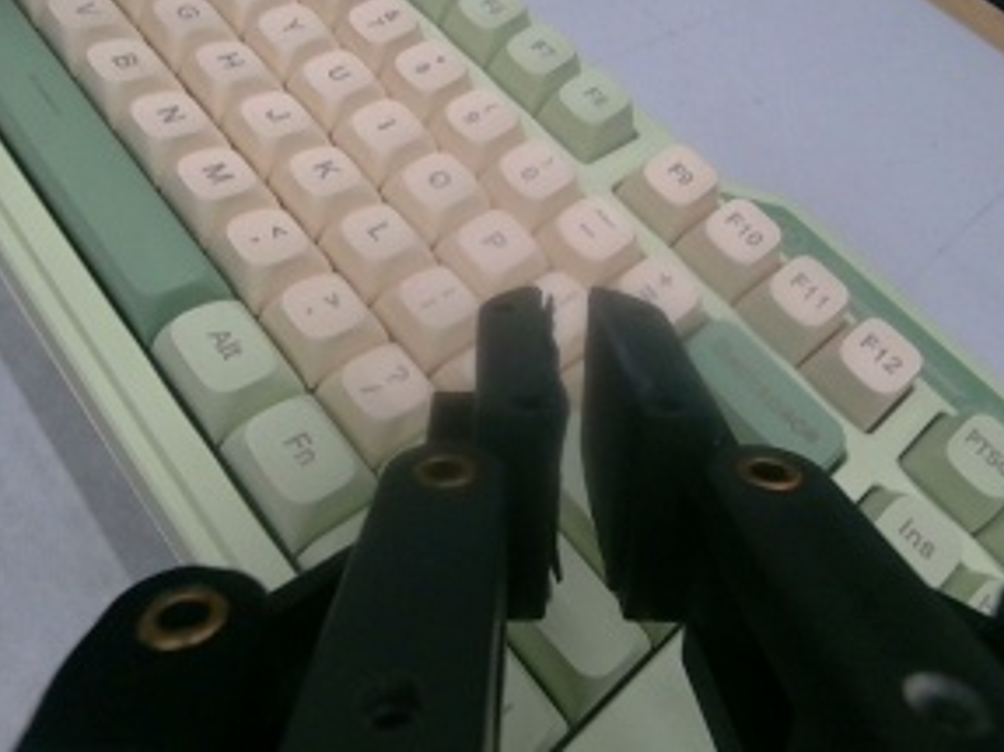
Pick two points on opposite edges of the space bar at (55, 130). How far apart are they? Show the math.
Physical size ≈ 1.7 cm
Edge pixels: (18, 158), (88, 106)
Size in the image = sqrt((88 - 18)^2 + (158 - 106)^2) = 87 px
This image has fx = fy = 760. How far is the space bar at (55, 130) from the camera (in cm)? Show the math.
Depth = focal length * physical size / size in the image = 760 * 1.7 / 87 = 14.9 cm
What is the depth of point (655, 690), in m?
0.119
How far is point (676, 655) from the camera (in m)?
0.118
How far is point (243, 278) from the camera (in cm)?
14.1
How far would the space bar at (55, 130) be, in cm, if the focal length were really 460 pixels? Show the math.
Depth = focal length * physical size / size in the image = 460 * 1.7 / 87 = 9.0 cm
